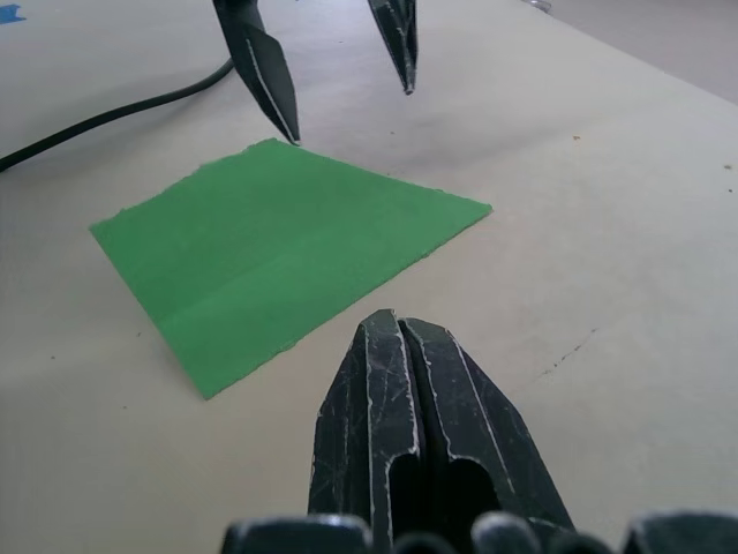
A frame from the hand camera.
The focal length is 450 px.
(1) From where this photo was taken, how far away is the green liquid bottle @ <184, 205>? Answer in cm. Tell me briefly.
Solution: I can't find the green liquid bottle in this picture.
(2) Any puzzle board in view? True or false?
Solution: false
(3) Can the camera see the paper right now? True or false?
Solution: true
